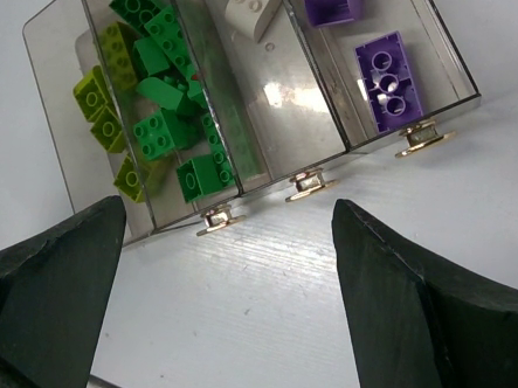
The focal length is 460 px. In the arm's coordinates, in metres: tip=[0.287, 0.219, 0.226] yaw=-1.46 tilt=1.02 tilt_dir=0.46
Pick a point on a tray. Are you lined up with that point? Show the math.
Tray: pixel (292, 108)
Where the gripper would land if lowered straight down: (379, 190)
Gap right in the image ≈ -0.065 m
Gap up in the image ≈ 0.065 m
Image right, in the arm's axes = (cos(yaw), sin(yaw)) = (cos(-1.46), sin(-1.46)) = (0.111, -0.994)
Image up, in the arm's axes = (-sin(yaw), cos(yaw)) = (0.994, 0.111)
Move = gap right × image right + gap up × image up = -0.065 × (0.111, -0.994) + 0.065 × (0.994, 0.111) = (0.057, 0.072) m
Goal = tip + move = (0.287, 0.219) + (0.057, 0.072) = (0.344, 0.291) m
Length of the move = √(0.057² + 0.072²) = 0.092 m
Lined up (within 0.02 m)? 0.092 ≥ 0.02, so no
